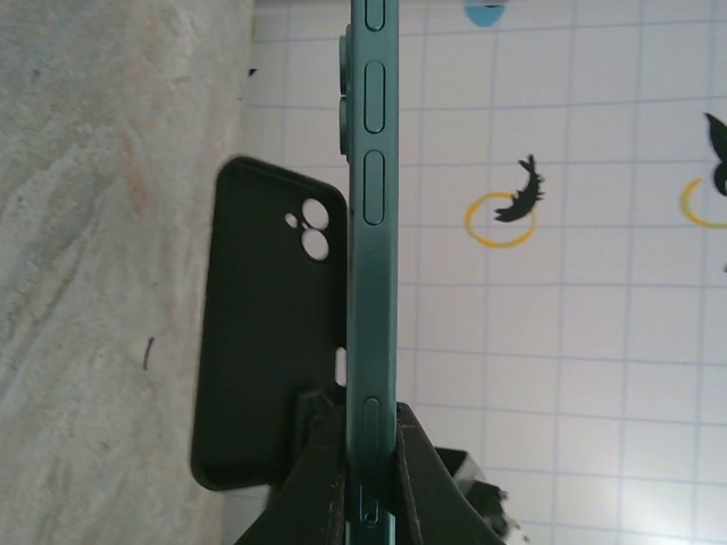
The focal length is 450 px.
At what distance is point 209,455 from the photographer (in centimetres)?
17.6

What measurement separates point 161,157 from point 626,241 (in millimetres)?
488

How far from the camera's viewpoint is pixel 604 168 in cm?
50.9

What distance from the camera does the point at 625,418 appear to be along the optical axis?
1.645 ft

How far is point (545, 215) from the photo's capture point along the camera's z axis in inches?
20.38

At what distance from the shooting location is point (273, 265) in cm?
21.7

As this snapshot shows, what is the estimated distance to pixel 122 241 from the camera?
0.303m

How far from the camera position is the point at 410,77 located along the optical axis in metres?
0.542

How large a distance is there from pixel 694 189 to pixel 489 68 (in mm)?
271

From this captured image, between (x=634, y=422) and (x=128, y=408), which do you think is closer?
(x=128, y=408)

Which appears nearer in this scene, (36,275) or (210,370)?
(210,370)

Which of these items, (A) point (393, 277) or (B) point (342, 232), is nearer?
(A) point (393, 277)

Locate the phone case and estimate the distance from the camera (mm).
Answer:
(267,329), 205 mm

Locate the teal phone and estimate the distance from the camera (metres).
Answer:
(372, 227), 0.078 metres

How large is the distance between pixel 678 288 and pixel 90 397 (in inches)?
22.65

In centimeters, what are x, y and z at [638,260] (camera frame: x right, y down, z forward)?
(31.5, -1.6, 50.3)

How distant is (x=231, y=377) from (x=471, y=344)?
387mm

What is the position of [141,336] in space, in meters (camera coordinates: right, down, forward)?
(-0.164, 0.046, 0.329)

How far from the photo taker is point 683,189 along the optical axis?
497 mm
